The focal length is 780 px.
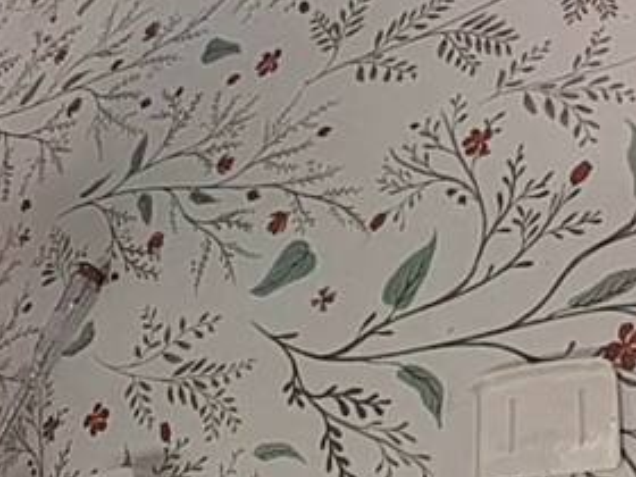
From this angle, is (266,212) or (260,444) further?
(266,212)

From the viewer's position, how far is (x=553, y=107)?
0.285m

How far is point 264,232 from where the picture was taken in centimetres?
34.5

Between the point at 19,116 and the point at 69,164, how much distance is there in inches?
4.27

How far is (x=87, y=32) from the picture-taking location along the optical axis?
21.20 inches

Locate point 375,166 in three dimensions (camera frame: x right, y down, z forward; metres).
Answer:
(0.024, -0.030, 0.324)

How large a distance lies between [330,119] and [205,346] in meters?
0.117

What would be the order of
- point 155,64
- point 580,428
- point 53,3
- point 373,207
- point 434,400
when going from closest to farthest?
point 580,428, point 434,400, point 373,207, point 155,64, point 53,3

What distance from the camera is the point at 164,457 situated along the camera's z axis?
32.2 centimetres

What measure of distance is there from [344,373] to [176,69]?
0.235 m

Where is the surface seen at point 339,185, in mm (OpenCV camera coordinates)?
(9, -23, 332)

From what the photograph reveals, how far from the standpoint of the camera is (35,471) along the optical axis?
365 millimetres

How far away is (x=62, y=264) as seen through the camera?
0.426m

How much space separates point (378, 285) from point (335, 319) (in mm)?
22

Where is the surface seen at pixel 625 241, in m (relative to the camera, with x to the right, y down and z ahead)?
(0.103, 0.003, 0.247)

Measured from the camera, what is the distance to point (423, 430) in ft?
0.857

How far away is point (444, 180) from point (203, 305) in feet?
0.404

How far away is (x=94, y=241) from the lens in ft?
1.375

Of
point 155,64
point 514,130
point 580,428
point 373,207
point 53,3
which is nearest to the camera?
point 580,428

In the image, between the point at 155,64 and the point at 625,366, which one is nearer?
the point at 625,366

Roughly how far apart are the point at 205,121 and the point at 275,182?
2.94 inches

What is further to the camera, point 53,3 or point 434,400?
point 53,3

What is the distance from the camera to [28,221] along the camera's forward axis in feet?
1.545
